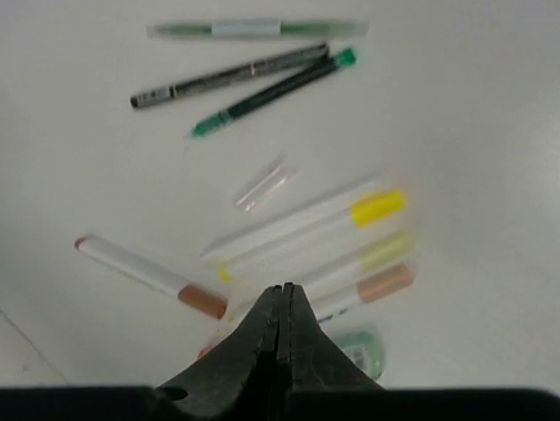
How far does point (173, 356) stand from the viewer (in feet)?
1.097

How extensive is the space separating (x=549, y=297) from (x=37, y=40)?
394mm

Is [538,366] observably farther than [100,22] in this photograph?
No

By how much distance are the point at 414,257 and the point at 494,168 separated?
0.064 m

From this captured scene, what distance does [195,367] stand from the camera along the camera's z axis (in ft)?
0.289

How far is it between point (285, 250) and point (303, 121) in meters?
0.079

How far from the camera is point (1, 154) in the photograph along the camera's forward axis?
404 mm

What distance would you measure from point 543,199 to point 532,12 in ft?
0.328

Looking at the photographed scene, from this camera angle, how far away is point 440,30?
0.283 meters

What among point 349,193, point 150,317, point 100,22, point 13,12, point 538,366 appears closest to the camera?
point 538,366

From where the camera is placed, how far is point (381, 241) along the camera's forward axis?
0.287 m

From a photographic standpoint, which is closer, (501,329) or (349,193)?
(501,329)

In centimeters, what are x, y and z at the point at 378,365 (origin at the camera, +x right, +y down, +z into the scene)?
(5.6, 8.8, 28.2)

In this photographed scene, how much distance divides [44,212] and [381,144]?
10.02 inches

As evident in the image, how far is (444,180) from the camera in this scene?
27.7cm

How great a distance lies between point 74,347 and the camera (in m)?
0.366

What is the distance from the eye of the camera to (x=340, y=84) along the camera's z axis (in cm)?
30.3

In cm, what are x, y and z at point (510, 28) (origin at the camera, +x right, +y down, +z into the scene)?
(12.4, -9.8, 26.9)

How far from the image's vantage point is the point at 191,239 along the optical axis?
1.099 ft

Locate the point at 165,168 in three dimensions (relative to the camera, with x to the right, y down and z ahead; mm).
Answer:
(-76, -28, 346)

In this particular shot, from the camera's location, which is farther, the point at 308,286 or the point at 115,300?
the point at 115,300

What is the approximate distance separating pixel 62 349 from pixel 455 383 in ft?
0.899

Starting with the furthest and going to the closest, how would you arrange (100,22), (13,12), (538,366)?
(13,12) → (100,22) → (538,366)
